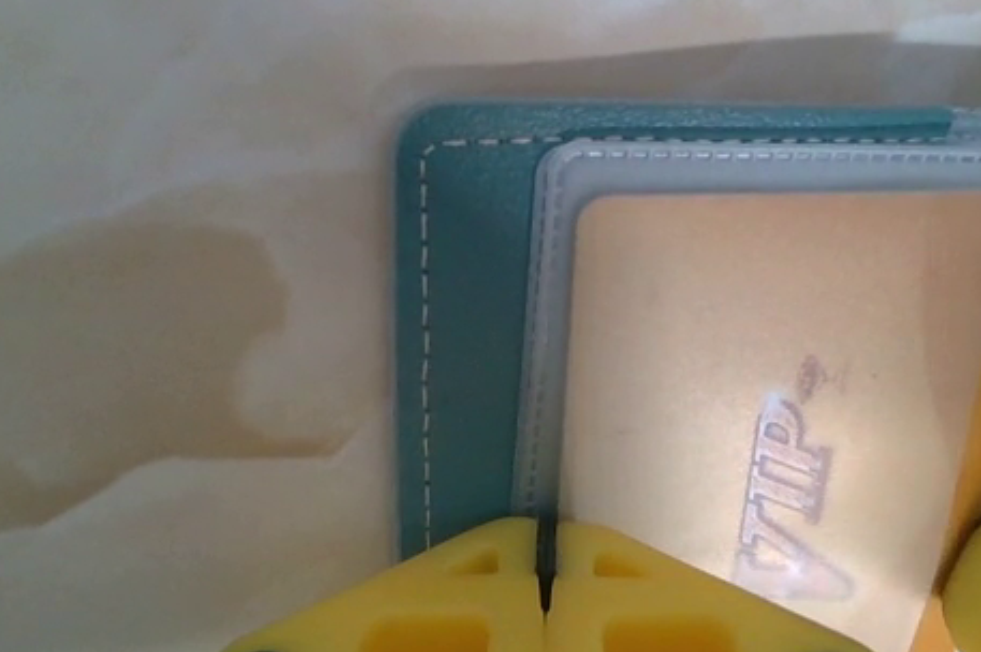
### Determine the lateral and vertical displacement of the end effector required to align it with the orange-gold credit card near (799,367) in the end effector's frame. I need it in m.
right: 0.027 meters, then up: 0.022 meters

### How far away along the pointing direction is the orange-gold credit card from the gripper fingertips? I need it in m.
0.007 meters

